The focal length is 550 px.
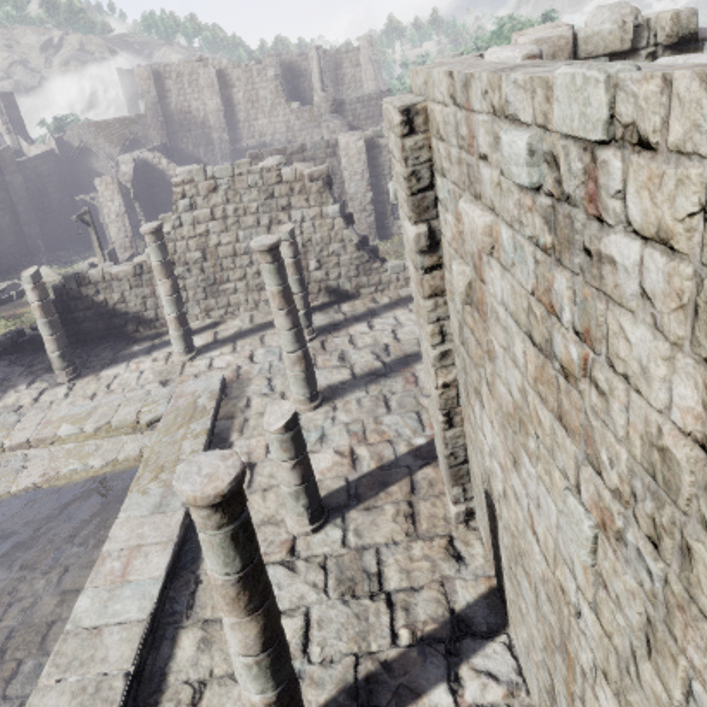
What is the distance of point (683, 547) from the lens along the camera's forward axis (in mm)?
2826

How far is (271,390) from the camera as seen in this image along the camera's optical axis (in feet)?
44.7

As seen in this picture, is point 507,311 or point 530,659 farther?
point 530,659

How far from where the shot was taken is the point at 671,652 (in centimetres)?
320

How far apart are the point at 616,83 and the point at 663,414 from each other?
1602 millimetres

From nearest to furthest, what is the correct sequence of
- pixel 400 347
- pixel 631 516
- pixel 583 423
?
pixel 631 516 < pixel 583 423 < pixel 400 347

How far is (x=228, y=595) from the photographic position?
5296 millimetres

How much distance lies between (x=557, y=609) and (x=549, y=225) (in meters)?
3.44

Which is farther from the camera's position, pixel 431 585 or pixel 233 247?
pixel 233 247

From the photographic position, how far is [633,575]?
3.48 metres

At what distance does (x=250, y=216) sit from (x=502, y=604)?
1259 centimetres

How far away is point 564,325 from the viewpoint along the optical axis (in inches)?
146

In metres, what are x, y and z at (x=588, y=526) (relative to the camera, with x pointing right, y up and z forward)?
(1.55, -1.11, 3.87)

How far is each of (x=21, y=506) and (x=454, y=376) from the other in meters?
9.47

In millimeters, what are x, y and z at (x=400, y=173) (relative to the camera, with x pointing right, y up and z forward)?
(606, 2311, 6788)

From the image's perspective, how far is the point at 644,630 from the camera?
138 inches

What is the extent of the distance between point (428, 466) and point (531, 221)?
729cm

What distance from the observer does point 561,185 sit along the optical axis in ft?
10.9

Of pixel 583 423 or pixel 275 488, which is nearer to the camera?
pixel 583 423

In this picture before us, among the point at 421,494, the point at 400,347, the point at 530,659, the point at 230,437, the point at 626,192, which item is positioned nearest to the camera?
the point at 626,192

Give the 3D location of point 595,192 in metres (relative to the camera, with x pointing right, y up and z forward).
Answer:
(1.31, 0.88, 2.92)

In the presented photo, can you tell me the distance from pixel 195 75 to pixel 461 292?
147 ft

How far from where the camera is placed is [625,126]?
99.0 inches
